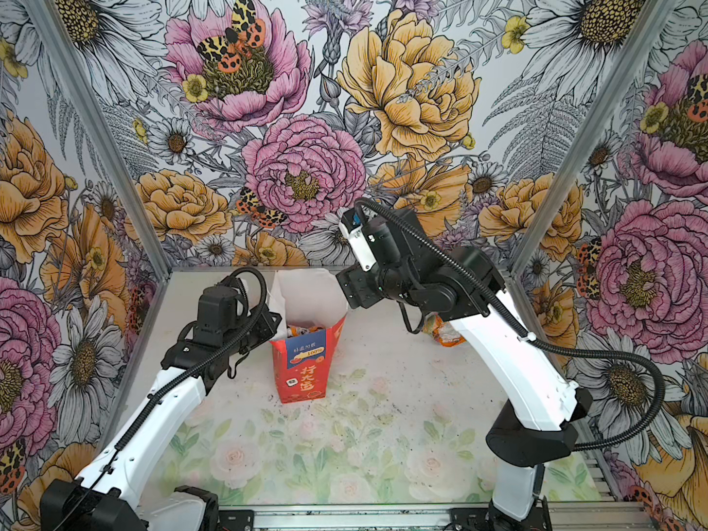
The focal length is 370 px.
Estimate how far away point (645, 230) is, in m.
0.779
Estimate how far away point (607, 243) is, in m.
0.879
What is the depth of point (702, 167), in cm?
66.3
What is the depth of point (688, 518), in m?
0.692
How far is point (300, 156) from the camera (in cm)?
97.4
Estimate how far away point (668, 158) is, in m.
0.727
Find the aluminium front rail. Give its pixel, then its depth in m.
(413, 527), 0.770 m
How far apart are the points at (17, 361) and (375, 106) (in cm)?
91.8
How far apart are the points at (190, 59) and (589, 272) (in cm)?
108.1
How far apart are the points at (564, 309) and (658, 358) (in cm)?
30.5
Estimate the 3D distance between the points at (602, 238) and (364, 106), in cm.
66.1
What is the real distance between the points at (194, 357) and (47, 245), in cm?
46.1
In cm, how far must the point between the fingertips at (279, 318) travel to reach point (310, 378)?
16.4
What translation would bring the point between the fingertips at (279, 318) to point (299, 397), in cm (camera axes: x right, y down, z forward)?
3.5, 19.6, 9.8
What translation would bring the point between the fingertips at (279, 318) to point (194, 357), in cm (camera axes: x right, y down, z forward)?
-9.8, 4.7, -24.5
